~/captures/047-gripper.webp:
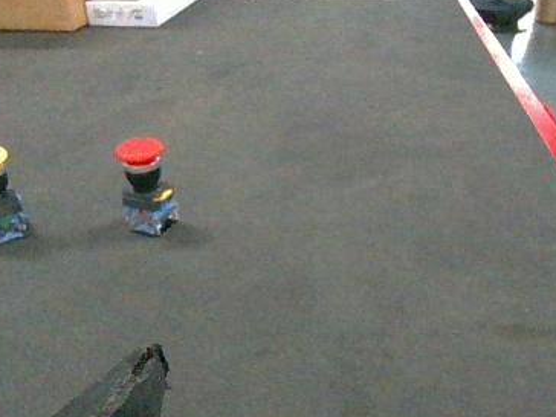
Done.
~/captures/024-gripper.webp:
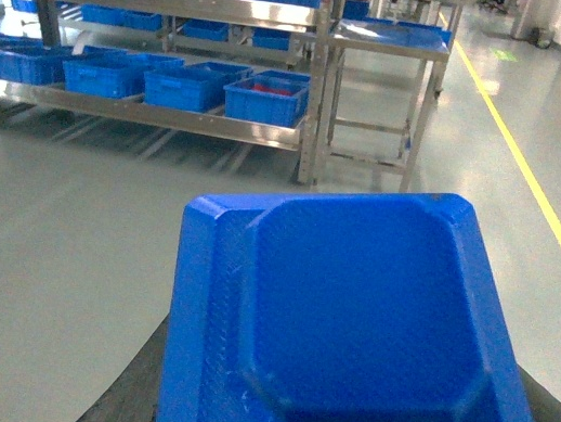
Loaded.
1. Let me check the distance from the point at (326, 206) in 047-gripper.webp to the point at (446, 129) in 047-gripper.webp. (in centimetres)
25.2 centimeters.
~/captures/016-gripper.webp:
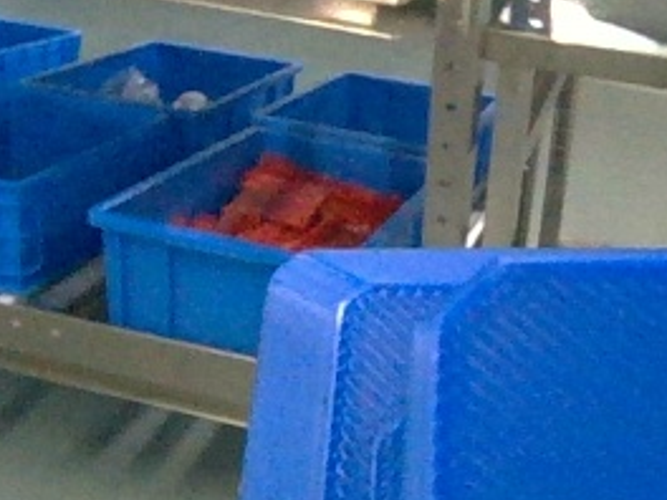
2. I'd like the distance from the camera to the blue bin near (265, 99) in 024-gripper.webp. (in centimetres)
206.8 centimeters.
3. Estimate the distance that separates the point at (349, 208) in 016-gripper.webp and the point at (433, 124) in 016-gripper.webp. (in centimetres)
40.6 centimeters.
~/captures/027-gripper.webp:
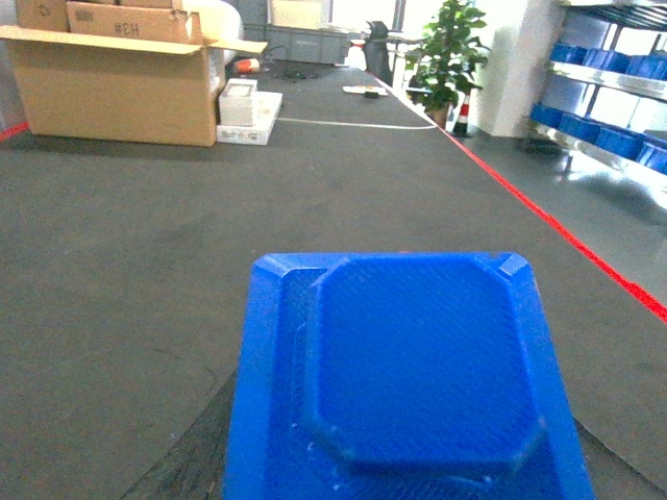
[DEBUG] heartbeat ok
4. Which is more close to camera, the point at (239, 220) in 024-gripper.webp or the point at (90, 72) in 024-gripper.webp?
The point at (239, 220) in 024-gripper.webp.
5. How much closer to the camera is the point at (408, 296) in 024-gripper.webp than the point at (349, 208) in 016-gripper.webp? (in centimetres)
151.4 centimeters.
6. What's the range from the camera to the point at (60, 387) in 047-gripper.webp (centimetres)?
40.0 centimeters.
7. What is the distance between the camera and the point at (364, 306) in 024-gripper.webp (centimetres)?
6.3 centimeters.
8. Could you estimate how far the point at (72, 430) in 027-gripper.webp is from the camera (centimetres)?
39.2 centimeters.
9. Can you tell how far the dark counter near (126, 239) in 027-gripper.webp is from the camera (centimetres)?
69.8 centimeters.
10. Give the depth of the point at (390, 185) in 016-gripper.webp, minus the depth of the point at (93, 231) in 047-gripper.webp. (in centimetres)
108.1 centimeters.
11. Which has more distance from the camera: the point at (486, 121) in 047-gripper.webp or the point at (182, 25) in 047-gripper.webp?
The point at (182, 25) in 047-gripper.webp.
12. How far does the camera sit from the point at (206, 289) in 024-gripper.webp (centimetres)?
6.6 centimeters.
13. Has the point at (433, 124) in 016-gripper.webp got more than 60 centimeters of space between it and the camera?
Yep.
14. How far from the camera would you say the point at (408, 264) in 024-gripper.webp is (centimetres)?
6.4 centimeters.
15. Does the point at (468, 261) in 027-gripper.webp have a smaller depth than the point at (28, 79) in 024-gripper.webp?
Yep.
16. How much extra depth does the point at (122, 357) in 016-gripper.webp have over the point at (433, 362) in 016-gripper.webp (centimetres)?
129.9 centimeters.
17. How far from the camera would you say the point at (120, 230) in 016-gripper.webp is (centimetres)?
131.3 centimeters.
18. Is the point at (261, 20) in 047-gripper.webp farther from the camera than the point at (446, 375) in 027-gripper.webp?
Yep.
